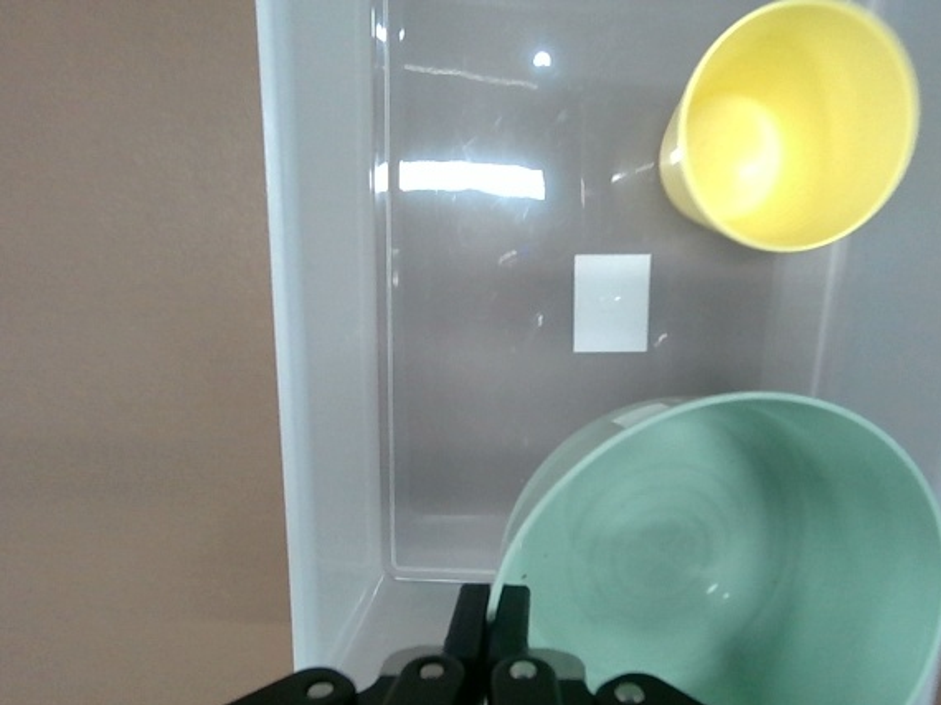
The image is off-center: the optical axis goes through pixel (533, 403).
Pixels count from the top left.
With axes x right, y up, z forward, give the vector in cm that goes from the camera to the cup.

10.9, 11.7, 26.6

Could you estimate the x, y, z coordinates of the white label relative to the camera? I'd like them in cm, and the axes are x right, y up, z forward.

3.7, 4.8, 30.3

